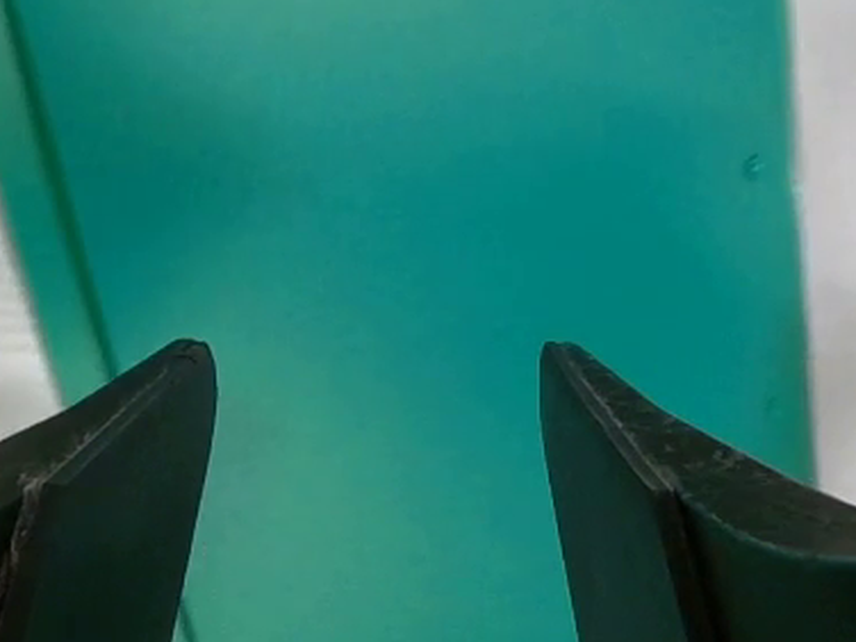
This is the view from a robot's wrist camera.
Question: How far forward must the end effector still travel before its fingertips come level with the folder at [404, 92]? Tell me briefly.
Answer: Looks like 90 millimeters.

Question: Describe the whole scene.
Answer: A flat, teal-green object with a darker line running along its left side fills most of the view. A pale surface shows at the left and right edges. Two dark gripper fingers reach in from the lower corners, with a gap between them.

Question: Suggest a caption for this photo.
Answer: Dark gripper fingers poised over a flat teal object on a pale surface.

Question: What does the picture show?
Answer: It shows a close-up of a smooth teal-green object lying on a whitish surface, with two dark gripper fingers in front of it.

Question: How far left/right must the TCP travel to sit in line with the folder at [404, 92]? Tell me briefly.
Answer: Just about 5 millimeters to the right.

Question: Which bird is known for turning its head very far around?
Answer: Owls are known for turning their heads very far around.

